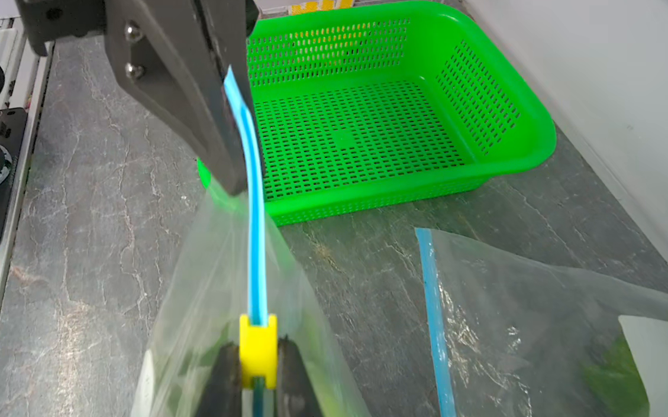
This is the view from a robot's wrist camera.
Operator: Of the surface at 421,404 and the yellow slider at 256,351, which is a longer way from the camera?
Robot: surface at 421,404
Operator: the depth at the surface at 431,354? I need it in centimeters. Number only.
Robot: 43
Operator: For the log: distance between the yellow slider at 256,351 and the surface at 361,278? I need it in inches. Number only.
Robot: 14
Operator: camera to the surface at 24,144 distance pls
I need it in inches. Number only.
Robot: 18
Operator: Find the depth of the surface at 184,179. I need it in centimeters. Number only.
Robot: 47
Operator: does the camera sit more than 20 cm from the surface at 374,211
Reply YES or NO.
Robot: YES
